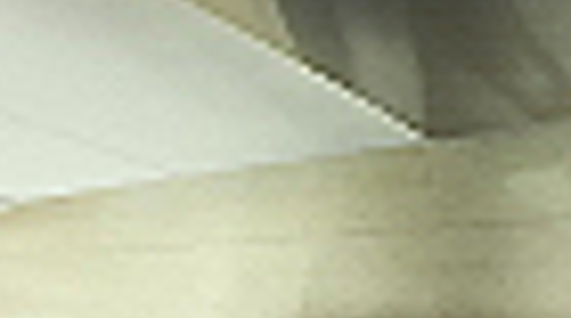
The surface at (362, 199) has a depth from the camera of 1.121 m.
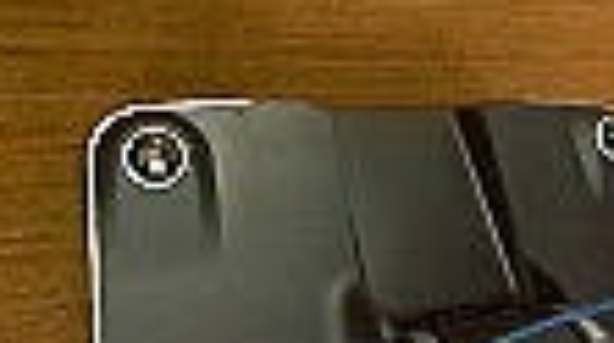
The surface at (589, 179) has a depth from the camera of 0.581 m.
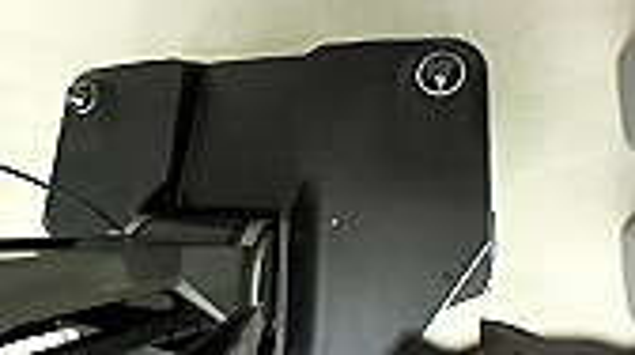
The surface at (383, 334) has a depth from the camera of 0.375 m.
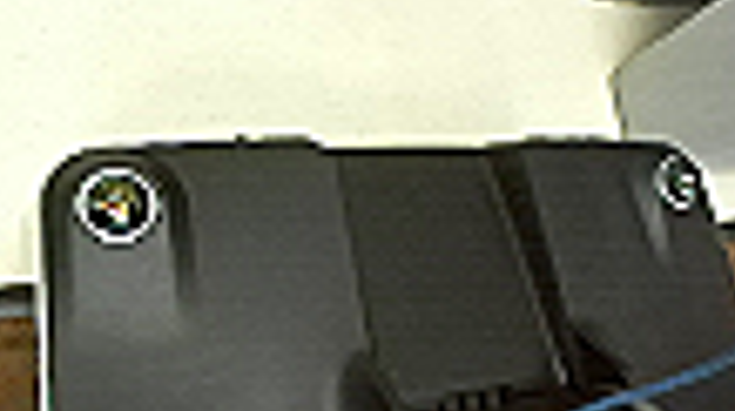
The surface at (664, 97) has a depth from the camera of 0.909 m.
